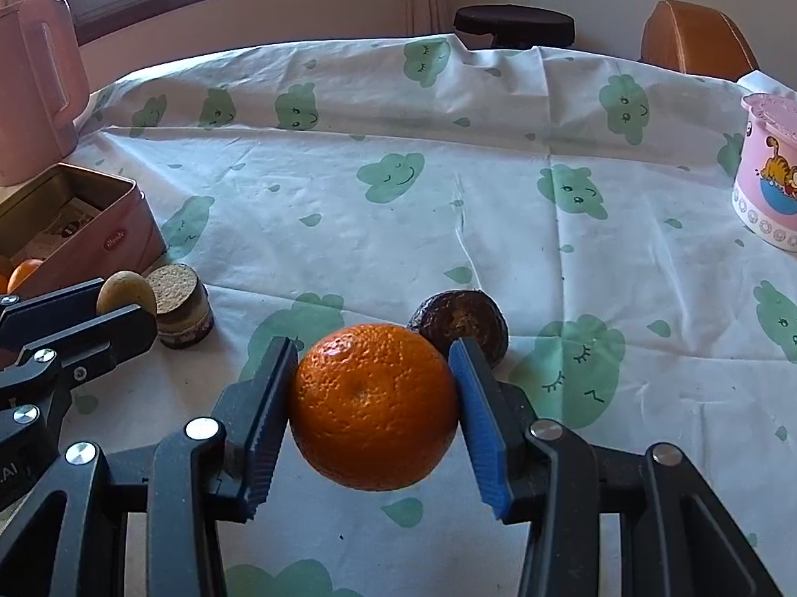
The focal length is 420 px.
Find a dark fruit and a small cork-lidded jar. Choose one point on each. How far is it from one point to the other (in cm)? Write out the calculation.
Dark fruit: pixel (443, 318), depth ≈ 16.1 cm
Small cork-lidded jar: pixel (183, 318), depth ≈ 17.8 cm
Difference across the image ≈ 11.4 cm
Depth difference = 17.8 − 16.1 = 1.7 cm
Straight-line distance = √(difference across the image² + depth difference²) = √(11.4² + 1.7²) = 11.5 cm
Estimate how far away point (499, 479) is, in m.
0.068
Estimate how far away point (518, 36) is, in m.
1.683
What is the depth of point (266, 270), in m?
0.224
